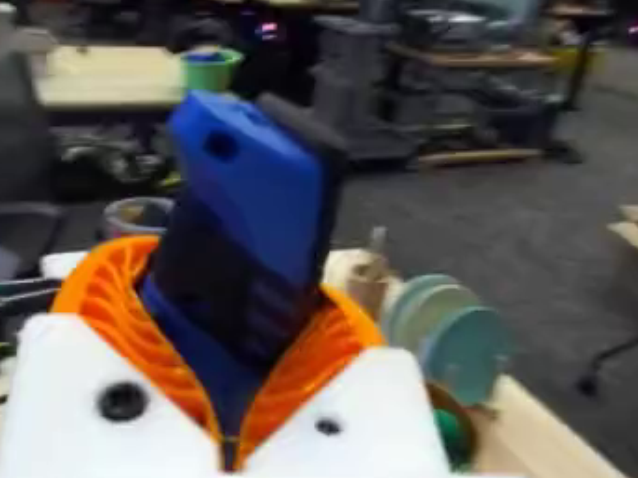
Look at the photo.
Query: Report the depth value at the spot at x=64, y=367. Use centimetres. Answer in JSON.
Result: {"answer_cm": 13.8}
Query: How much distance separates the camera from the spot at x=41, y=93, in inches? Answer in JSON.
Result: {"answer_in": 78.3}
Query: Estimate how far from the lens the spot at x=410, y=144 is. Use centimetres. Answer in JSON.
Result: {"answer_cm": 453.4}
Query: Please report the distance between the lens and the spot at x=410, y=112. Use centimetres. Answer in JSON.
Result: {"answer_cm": 506.0}
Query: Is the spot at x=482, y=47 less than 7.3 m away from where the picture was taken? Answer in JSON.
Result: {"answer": true}
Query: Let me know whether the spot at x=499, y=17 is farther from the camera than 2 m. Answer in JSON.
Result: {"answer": true}
